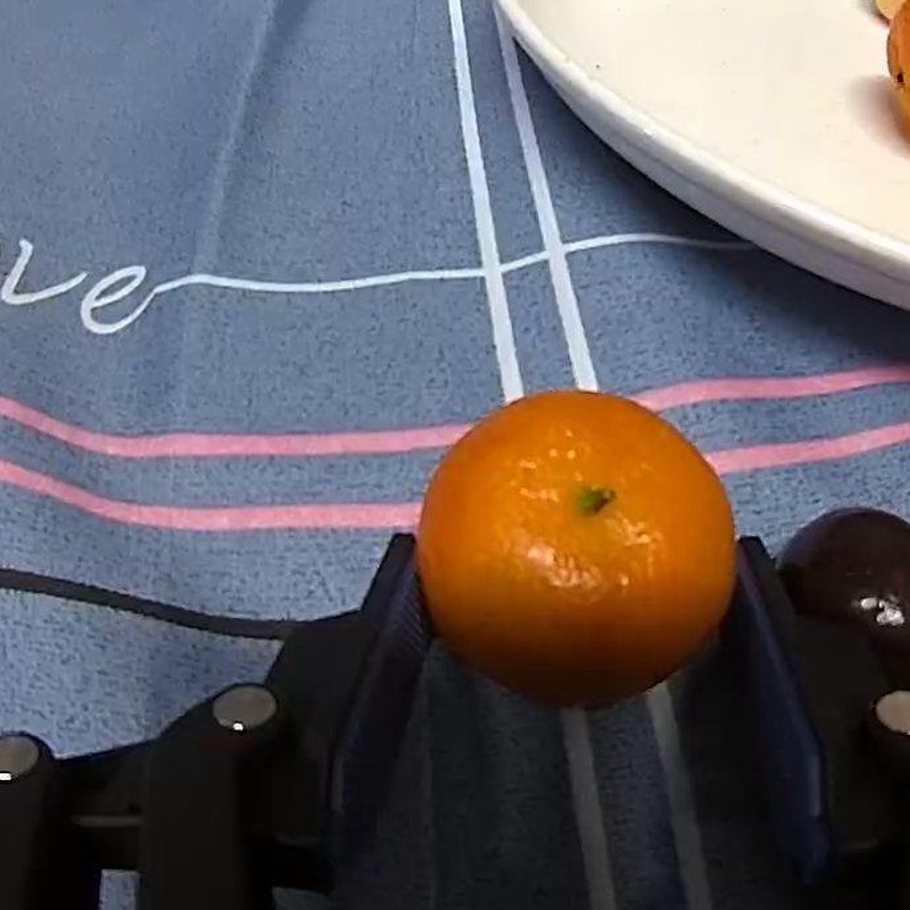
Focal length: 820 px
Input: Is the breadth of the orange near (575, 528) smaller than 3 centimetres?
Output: No
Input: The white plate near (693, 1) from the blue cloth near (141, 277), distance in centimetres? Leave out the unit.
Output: 17.8
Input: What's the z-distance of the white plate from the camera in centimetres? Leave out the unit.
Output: 23.6
